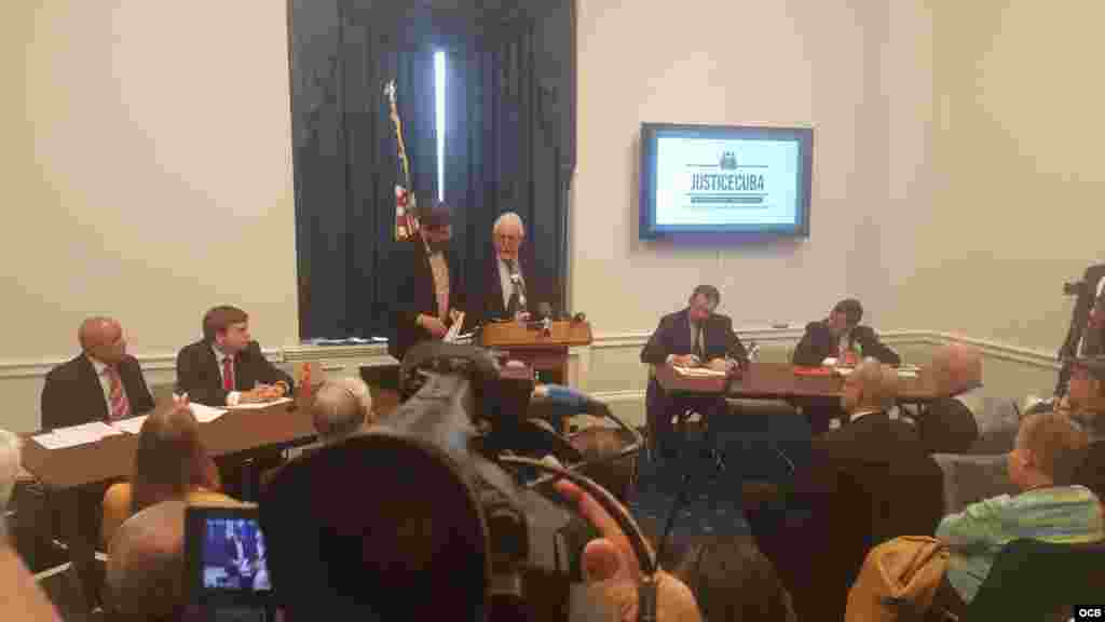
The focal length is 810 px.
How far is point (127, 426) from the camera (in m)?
3.50
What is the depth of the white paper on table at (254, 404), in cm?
387.9
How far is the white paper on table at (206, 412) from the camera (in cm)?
370.2
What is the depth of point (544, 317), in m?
4.51
